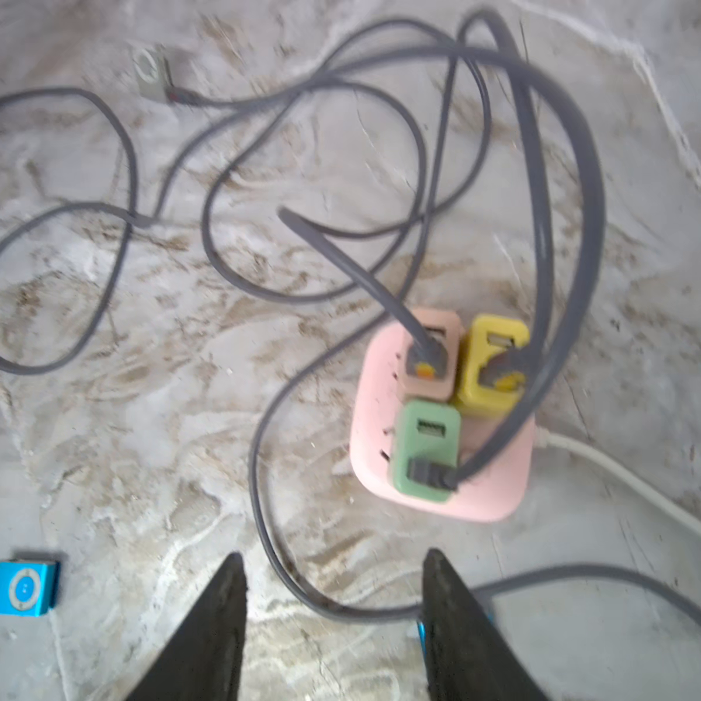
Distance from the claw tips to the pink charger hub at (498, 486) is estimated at 14.1 centimetres.
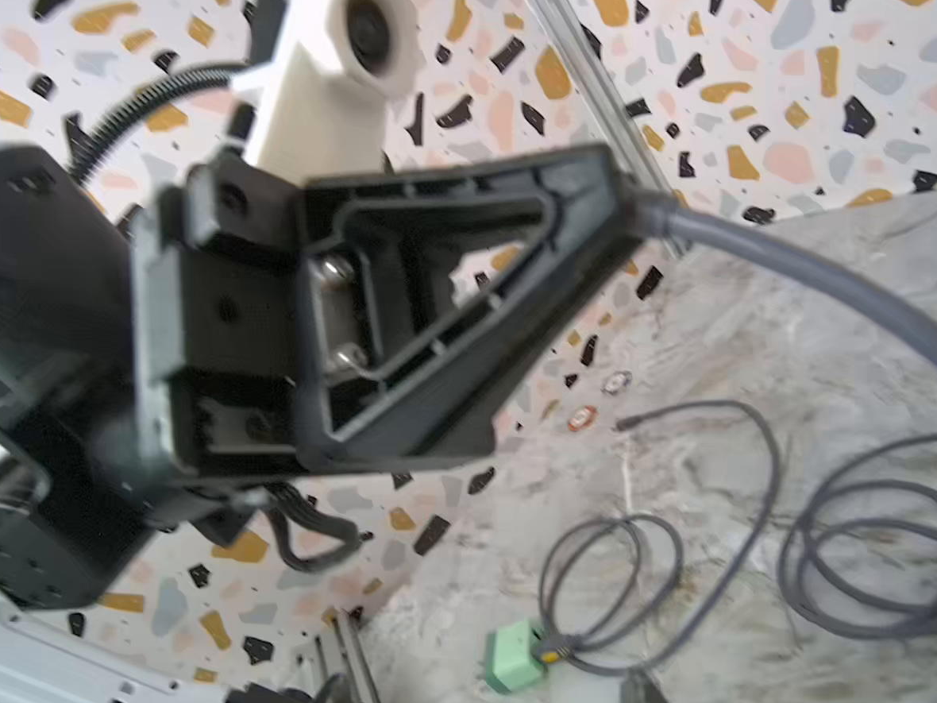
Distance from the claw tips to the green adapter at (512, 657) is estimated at 35.2 centimetres.
